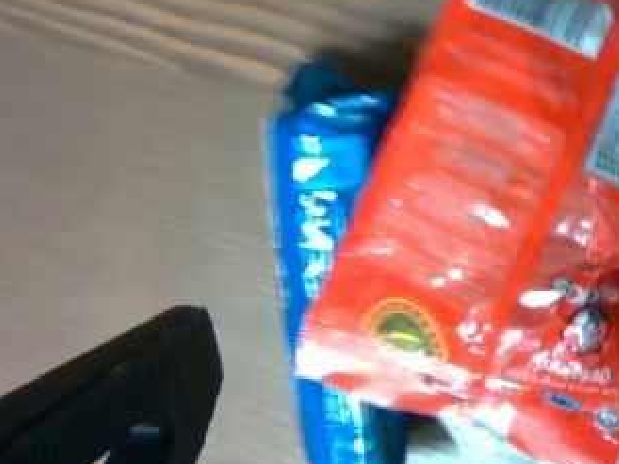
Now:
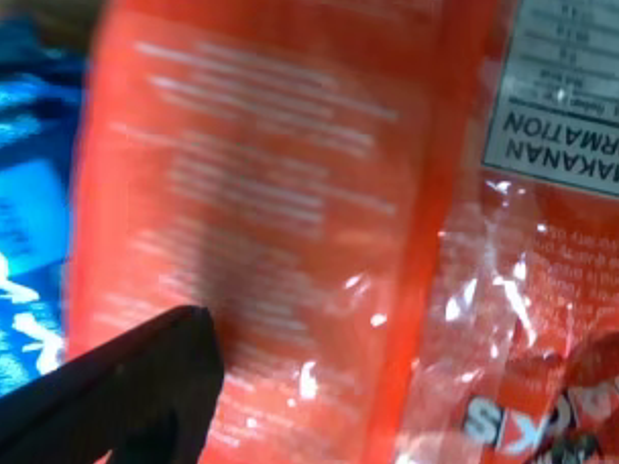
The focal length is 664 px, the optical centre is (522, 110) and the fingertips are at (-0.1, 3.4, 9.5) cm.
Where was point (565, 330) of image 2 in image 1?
[605, 251]
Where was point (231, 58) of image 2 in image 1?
[478, 104]
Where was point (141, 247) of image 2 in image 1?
[411, 184]
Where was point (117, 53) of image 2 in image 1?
[420, 92]
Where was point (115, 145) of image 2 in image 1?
[410, 134]
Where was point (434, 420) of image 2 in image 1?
[537, 284]
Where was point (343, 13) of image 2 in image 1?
[534, 94]
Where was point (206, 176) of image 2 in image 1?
[453, 154]
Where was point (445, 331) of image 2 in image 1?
[551, 243]
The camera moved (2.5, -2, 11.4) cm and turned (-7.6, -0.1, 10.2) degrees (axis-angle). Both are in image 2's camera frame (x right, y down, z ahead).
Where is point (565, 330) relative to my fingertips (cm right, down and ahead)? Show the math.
Match in image 1: (605, 251)
Lens distortion: small
Without the rotation = (605, 251) rotated by (7.6, 0.1, -10.2) degrees = (620, 145)
Disparity in y = 145 - 330 = -185 px
Pixels from centre = 145 - 110 = 35 px
Depth = (focal length * move down - pixels from centre * move ahead) / disparity = (664 * (-2) - 35 * 11.4) / (-185) = (-1328 - 399) / (-185) = -1727 / (-185) = 9.3 cm
Right of the camera = (x - centre x) * depth / focal length = (565 - 522) * 9.3 / 664 = 0.6 cm
Down from the camera = (y - centre y) * depth / focal length = (330 - 110) * 9.3 / 664 = 3.1 cm
Offset = (right, down, depth) - fingertips = (0.6, 3.1, 9.3) - (-0.1, 3.4, 9.5) = (0.7, -0.3, -0.2) cm
Would the fingertips close on that exact spot? yes
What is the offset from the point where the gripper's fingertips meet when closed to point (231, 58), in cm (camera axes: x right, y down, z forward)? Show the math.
Match in image 1: (478, 104)
Lens distortion: small
Without the rotation = (478, 104) rotated by (7.6, 0.1, -10.2) degrees = (471, 24)
Disparity in x = 471 - 231 = 240 px
Pixels from centre = 471 - 522 = -51 px
Depth = (focal length * move right - pixels from centre * move ahead) / disparity = (664 * 2.5 - (-51) * 11.4) / 240 = (1660 - (-581.4)) / 240 = 2241.4 / 240 = 9.3 cm
Right of the camera = (x - centre x) * depth / focal length = (231 - 522) * 9.3 / 664 = -4.1 cm
Down from the camera = (y - centre y) * depth / focal length = (58 - 110) * 9.3 / 664 = -0.7 cm
Offset = (right, down, depth) - fingertips = (-4.1, -0.7, 9.3) - (-0.1, 3.4, 9.5) = (-4.0, -4.1, -0.2) cm
Would the fingertips close on that exact spot? no
